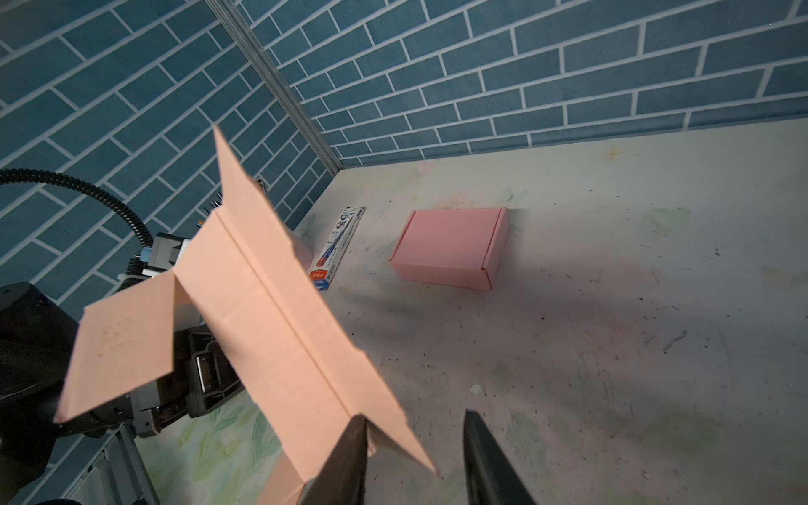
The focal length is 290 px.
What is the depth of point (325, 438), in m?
0.12
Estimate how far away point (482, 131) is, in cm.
57.2
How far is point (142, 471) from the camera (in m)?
0.47
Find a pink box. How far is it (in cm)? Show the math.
Location: (450, 246)
Edges: (444, 284), (454, 209)
Span in pixels = √((454 − 444)² + (284 − 209)²) = 76 px
True span ≈ 10.8 cm
Distance from the camera = focal length × true span ÷ span in pixels = 290 × 10.8 ÷ 76 = 41.2 cm
